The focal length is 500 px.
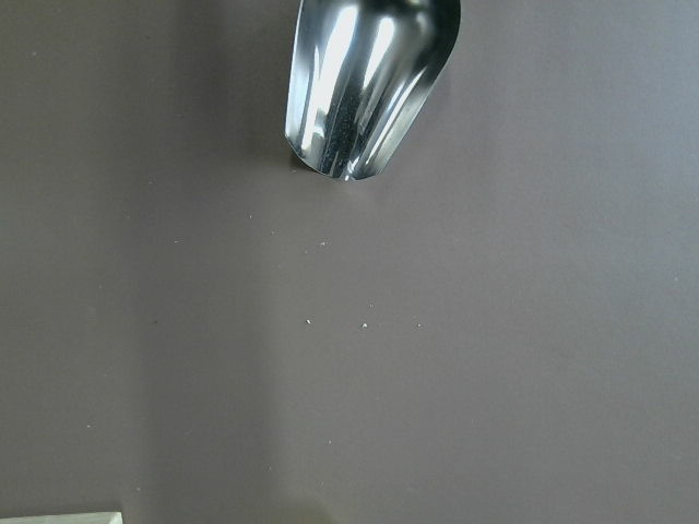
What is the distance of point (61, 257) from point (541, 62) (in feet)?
1.155

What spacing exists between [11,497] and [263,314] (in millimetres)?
224

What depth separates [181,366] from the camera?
35.2 cm

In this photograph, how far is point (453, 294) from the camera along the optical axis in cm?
35.0

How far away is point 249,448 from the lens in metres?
0.357

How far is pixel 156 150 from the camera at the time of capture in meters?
0.342

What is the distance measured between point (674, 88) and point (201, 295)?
13.88 inches

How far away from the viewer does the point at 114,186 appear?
0.344 m

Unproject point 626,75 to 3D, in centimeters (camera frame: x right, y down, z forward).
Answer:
(18.6, -12.5, 34.1)

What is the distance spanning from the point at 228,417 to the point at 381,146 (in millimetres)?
214

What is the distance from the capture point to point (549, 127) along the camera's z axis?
1.124ft

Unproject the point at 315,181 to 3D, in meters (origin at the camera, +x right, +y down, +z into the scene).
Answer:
(-0.024, -0.054, 0.344)

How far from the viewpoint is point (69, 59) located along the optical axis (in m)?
0.338

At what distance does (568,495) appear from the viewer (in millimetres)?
361

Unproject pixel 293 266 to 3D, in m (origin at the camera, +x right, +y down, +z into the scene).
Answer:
(-0.040, 0.004, 0.348)

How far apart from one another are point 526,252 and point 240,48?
23.9 centimetres

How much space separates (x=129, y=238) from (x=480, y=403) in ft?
0.883

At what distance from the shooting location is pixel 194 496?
14.14 inches
